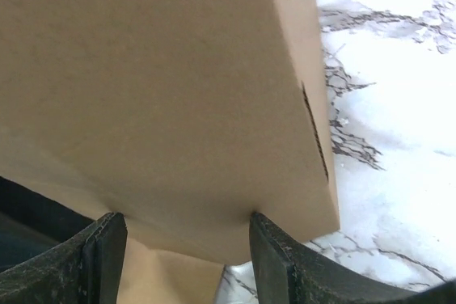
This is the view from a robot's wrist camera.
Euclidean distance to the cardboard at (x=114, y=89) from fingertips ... 7.6cm
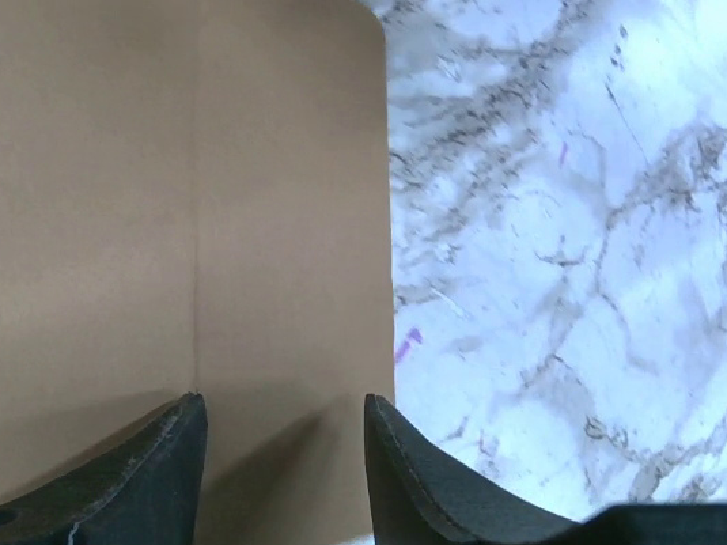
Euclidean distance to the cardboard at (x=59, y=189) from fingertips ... 7.6cm
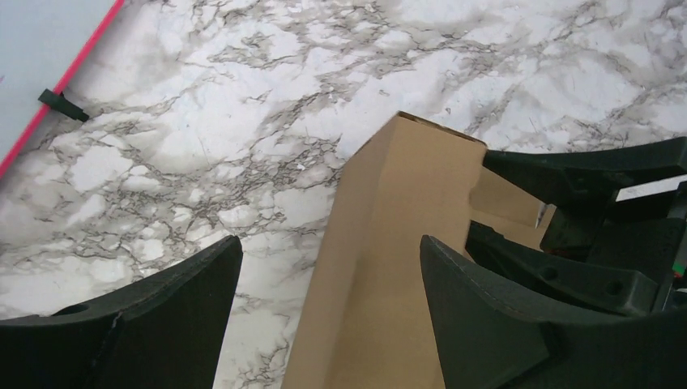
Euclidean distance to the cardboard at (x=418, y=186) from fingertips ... 8.0cm
